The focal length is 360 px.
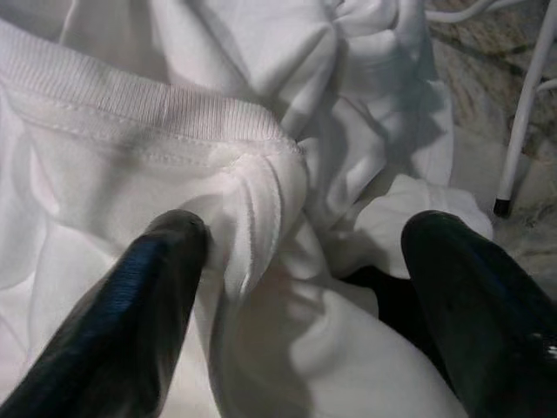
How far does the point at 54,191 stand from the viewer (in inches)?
3.97

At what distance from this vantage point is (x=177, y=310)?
7.6cm

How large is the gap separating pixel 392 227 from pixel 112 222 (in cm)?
12.0

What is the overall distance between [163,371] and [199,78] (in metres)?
0.09

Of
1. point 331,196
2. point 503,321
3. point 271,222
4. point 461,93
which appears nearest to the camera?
point 503,321

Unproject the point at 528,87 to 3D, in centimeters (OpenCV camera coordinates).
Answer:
(56.5, -27.7, 80.5)

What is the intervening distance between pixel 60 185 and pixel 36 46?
3.6cm

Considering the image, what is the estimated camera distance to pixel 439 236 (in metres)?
0.09

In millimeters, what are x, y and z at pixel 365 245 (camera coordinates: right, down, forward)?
(40, 18, 169)

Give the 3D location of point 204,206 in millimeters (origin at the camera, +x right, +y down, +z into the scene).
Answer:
(-22, 0, 103)

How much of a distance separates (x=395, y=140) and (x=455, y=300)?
13.7 cm

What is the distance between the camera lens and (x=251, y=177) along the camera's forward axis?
101 millimetres

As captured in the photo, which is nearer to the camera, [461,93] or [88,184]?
[88,184]

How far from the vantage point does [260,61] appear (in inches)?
4.92

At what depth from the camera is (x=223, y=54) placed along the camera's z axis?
122mm

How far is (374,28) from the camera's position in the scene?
6.87 inches

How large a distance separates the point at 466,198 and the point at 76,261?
16.1 centimetres

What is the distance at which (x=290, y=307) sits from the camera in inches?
4.61

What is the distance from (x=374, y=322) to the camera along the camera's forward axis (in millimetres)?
125

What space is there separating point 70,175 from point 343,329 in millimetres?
97

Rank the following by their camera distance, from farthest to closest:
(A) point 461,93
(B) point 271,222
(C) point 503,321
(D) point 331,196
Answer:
(A) point 461,93 > (D) point 331,196 > (B) point 271,222 > (C) point 503,321

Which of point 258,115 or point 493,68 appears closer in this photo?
point 258,115
